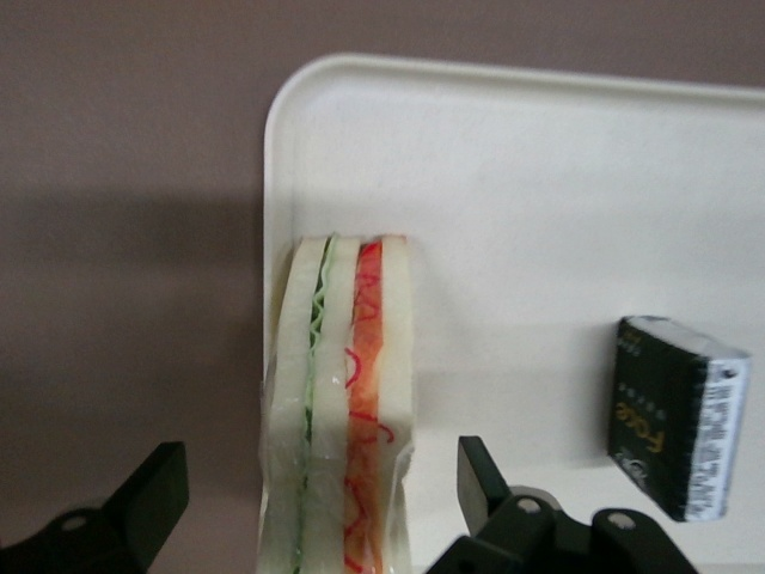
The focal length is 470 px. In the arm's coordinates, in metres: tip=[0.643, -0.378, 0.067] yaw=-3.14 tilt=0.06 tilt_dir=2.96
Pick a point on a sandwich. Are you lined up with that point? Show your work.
Sandwich: at (347, 408)
Spot straight below the gripper: (351, 441)
Gap right in the image: about 0.000 m
Gap up in the image: about 0.023 m
Image right, in the arm's axes = (cos(yaw), sin(yaw)) = (cos(-3.14), sin(-3.14)) = (-1.000, -0.002)
Image up, in the arm's axes = (-sin(yaw), cos(yaw)) = (0.002, -1.000)
Move = gap right * image right + gap up * image up = 0.000 * (-1.000, -0.002) + 0.023 * (0.002, -1.000) = (0.000, -0.023) m
New position = tip + move = (0.643, -0.378) + (0.000, -0.023) = (0.643, -0.401) m
Length of the move = sqrt(0.000^2 + (-0.023)^2) = 0.023 m
Lined up (within 0.02 m)? 0.023 >= 0.02, so no
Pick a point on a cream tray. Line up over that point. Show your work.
Cream tray: at (538, 215)
Spot straight below the gripper: (351, 441)
Gap right in the image: about 0.087 m
Gap up in the image: about 0.077 m
Image right, in the arm's axes = (cos(yaw), sin(yaw)) = (cos(-3.14), sin(-3.14)) = (-1.000, -0.002)
Image up, in the arm's axes = (-sin(yaw), cos(yaw)) = (0.002, -1.000)
Move = gap right * image right + gap up * image up = 0.087 * (-1.000, -0.002) + 0.077 * (0.002, -1.000) = (-0.087, -0.077) m
New position = tip + move = (0.643, -0.378) + (-0.087, -0.077) = (0.556, -0.455) m
Length of the move = sqrt((-0.087)^2 + (-0.077)^2) = 0.116 m
Lined up before the move (within 0.02 m)? 0.116 >= 0.02, so no
